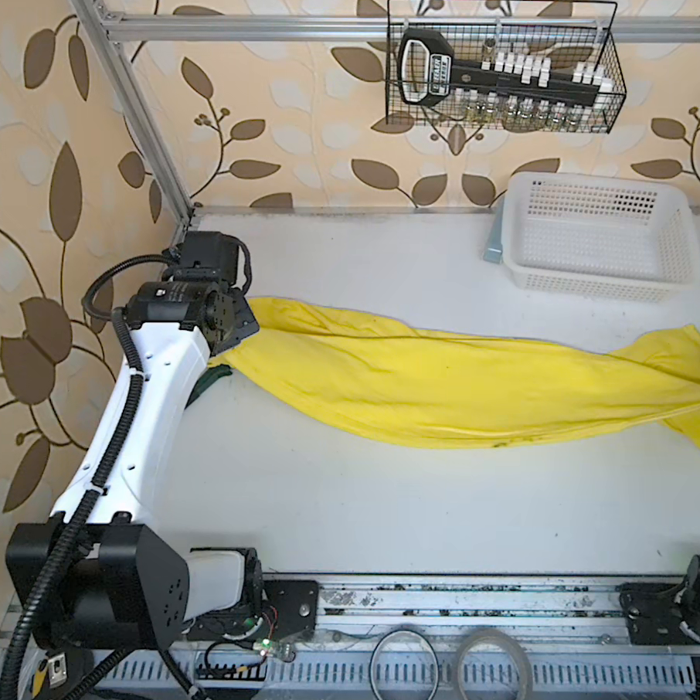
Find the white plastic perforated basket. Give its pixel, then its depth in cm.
(624, 241), 118.0 cm
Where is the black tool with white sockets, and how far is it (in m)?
(429, 74), 0.872 m
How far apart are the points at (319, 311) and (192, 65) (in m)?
0.49
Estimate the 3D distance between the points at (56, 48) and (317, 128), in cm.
43.2
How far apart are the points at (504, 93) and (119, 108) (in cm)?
69.6
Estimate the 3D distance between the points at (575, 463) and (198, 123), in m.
0.91
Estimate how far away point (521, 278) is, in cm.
104.5
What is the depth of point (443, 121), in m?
1.13
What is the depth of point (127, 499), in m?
0.42
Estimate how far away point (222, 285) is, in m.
0.63
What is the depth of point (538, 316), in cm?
106.5
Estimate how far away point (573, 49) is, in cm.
94.8
